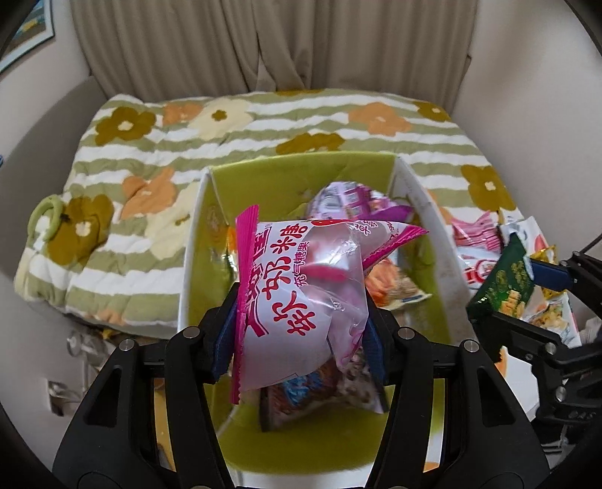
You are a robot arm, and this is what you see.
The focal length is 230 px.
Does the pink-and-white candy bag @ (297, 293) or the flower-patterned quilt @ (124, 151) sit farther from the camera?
The flower-patterned quilt is the farther one.

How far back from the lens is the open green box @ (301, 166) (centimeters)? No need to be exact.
Estimated at 28 cm.

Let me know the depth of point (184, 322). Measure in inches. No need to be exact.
Maybe 6 in.

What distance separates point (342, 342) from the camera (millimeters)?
It's 86 mm away.

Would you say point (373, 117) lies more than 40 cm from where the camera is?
yes

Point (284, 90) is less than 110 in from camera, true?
yes

